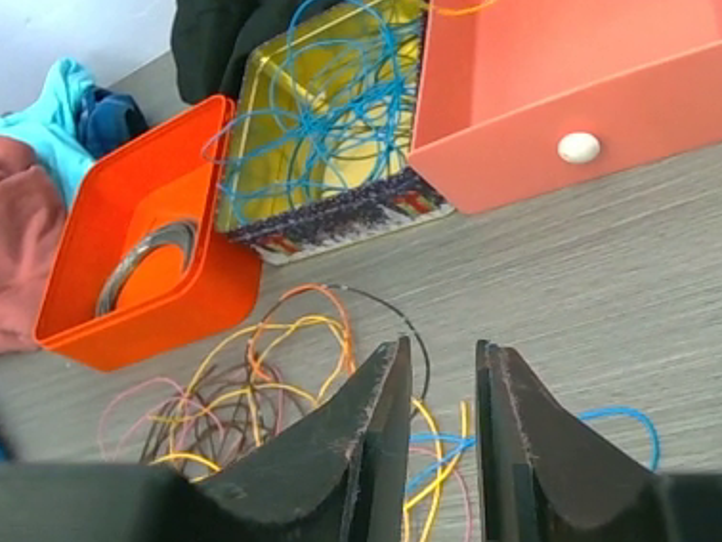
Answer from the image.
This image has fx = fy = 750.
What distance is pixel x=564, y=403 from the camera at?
36.1 cm

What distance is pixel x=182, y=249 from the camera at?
64.0 cm

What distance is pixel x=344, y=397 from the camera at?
11.2 cm

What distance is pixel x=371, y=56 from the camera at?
57.4 cm

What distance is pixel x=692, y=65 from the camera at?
32.9 cm

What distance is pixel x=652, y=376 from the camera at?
33.8 cm

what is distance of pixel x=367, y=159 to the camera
54.3 cm

